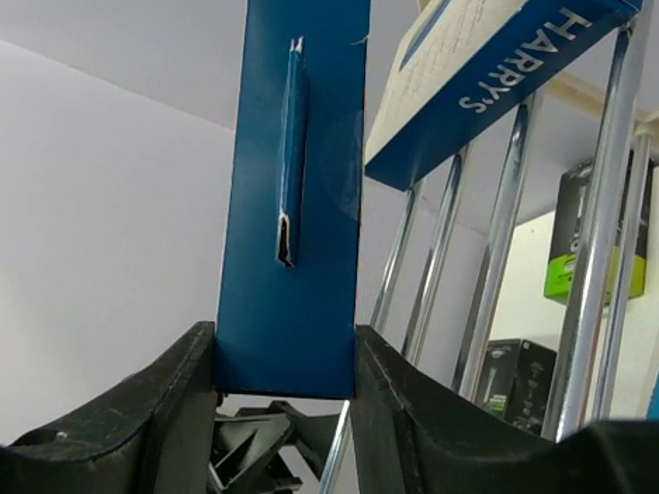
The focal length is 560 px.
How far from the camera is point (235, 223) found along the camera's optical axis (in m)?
0.138

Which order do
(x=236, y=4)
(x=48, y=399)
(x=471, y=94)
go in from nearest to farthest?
(x=471, y=94), (x=236, y=4), (x=48, y=399)

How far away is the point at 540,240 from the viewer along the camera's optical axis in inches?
34.08

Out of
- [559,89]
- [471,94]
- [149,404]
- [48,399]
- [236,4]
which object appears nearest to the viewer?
[149,404]

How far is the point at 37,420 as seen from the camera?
0.720 metres

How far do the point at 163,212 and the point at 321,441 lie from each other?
474mm

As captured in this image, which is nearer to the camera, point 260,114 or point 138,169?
point 260,114

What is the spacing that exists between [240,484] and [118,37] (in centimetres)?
61.4

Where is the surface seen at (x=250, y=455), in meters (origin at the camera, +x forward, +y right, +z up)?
(0.443, -0.064, -0.170)

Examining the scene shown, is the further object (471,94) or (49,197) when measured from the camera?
(49,197)

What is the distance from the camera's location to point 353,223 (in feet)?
0.453

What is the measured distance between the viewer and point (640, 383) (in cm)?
58.7

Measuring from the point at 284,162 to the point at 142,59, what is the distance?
2.428 ft

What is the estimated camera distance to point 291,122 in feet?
0.453

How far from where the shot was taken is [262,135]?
0.471 feet

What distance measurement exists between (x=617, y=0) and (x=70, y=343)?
0.762 m

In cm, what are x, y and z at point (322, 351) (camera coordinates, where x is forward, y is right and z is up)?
(13.0, -0.2, -2.5)

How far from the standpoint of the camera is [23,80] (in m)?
0.823

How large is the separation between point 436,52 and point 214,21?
0.456 m

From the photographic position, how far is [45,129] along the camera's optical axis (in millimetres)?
816

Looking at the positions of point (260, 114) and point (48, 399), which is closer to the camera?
point (260, 114)

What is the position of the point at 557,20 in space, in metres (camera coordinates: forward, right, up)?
(0.207, 0.082, 0.082)

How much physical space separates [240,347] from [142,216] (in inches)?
29.68
